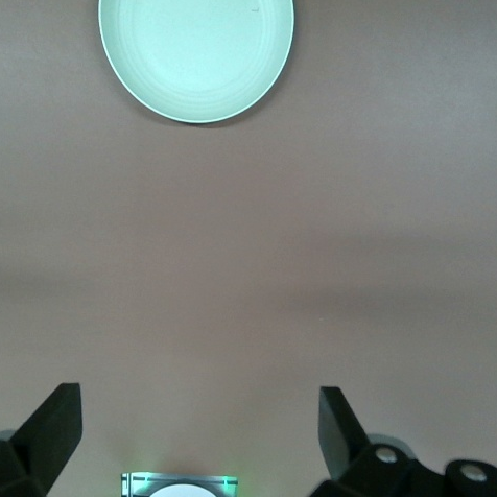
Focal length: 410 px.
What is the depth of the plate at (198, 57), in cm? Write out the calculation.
Real span ≈ 21.1 cm
Edges: (109, 59), (286, 59)
Span in pixels = 286 − 109 = 177 px
Distance from the camera = focal length × real span / span in pixels = 410 × 21.1 / 177 = 48.9 cm
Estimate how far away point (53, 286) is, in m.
0.575
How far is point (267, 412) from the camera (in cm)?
64.1
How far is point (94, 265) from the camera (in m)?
0.568
